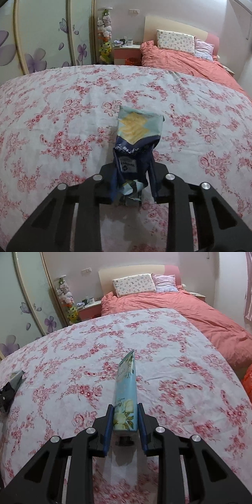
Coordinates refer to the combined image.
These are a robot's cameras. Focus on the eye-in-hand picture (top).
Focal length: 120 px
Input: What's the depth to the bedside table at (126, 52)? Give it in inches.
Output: 64.0 inches
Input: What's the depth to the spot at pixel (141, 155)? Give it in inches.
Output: 3.7 inches
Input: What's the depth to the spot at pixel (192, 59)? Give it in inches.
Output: 52.5 inches
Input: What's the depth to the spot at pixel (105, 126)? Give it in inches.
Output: 6.6 inches
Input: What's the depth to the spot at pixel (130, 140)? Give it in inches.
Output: 3.8 inches
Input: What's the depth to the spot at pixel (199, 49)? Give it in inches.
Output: 58.0 inches
